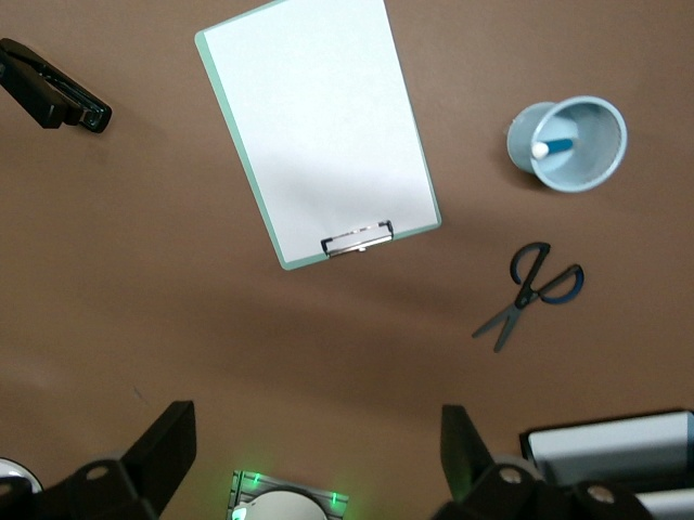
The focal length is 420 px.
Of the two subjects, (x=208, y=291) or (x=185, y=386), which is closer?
(x=208, y=291)

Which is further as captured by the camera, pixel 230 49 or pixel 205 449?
pixel 205 449

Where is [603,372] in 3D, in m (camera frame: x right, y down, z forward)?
(0.354, 0.154, 0.580)

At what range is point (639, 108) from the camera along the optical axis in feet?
1.563

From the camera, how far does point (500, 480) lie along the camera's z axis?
10.3 cm

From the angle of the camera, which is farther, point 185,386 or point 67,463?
point 67,463

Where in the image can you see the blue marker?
(553, 147)

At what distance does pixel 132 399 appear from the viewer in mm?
666

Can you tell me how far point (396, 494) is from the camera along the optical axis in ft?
2.225

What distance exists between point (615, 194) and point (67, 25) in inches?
27.38

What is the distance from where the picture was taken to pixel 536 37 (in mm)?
464

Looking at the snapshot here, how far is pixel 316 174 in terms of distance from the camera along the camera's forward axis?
53.1 cm

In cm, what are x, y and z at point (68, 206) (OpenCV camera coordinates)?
(-38.8, -7.7, 57.5)

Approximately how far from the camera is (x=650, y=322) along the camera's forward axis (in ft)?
1.814

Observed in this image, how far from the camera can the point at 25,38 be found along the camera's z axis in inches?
20.15

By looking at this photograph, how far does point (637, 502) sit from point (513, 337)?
20.04 inches

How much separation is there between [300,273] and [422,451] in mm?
339

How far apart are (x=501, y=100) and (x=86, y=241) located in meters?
0.581
